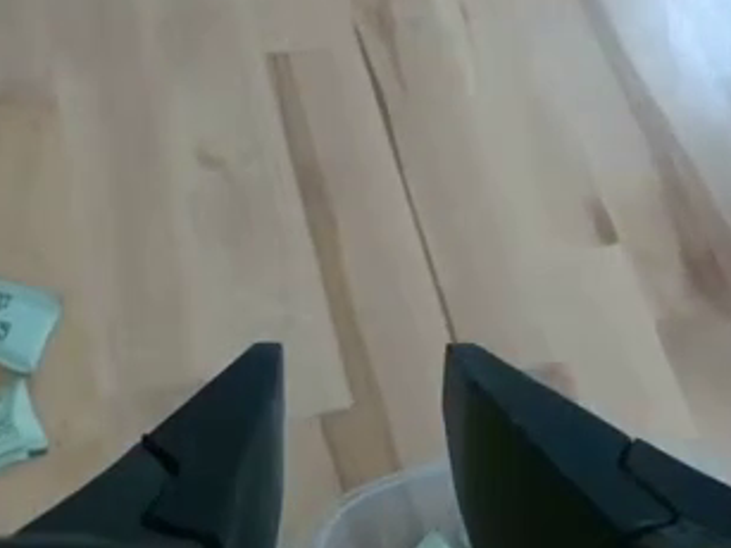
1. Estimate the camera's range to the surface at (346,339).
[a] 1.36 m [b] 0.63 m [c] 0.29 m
c
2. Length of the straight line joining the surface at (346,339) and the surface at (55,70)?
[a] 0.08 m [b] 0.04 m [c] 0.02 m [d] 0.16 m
d
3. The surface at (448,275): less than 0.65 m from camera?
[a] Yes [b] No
a
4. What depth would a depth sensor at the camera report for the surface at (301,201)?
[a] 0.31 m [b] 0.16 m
a
